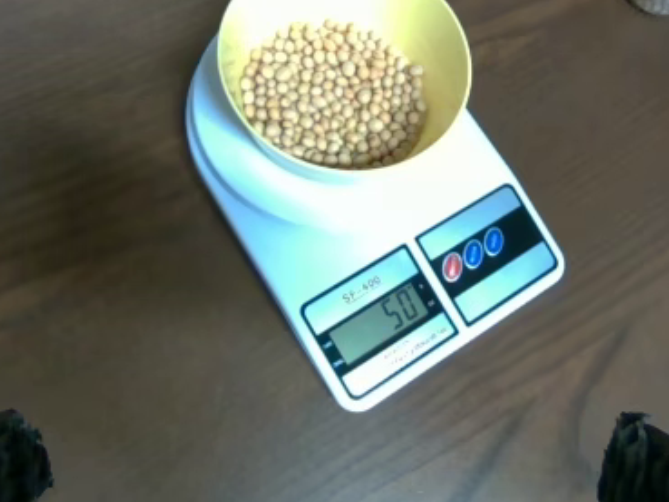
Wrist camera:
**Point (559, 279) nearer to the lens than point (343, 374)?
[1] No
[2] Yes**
1

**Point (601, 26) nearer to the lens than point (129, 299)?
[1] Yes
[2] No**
2

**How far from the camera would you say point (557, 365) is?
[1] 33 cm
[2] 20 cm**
1

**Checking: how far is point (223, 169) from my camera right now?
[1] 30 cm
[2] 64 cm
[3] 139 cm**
1

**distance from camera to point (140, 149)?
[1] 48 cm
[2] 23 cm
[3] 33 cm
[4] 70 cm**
3

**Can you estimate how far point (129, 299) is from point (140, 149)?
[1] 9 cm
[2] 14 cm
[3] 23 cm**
1

